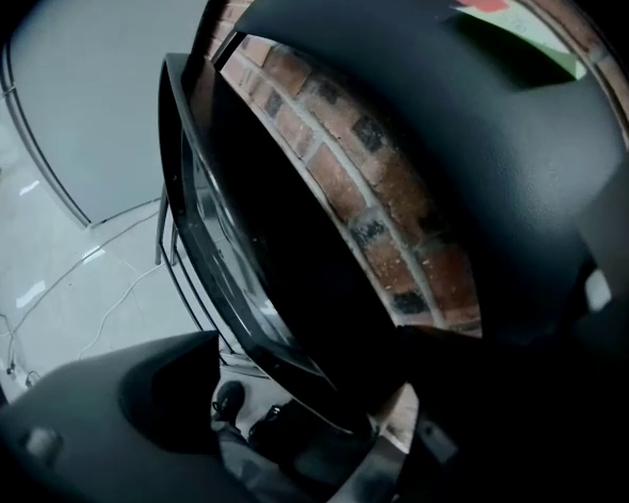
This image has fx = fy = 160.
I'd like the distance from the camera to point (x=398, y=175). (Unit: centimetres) 14.7 centimetres
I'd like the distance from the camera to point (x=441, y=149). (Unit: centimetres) 10.9 centimetres
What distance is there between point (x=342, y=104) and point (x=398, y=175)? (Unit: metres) 0.103 metres
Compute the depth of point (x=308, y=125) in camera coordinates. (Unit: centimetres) 18.3 centimetres
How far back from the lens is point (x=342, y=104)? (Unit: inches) 5.7 inches
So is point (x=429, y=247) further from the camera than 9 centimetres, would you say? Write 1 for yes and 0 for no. 1
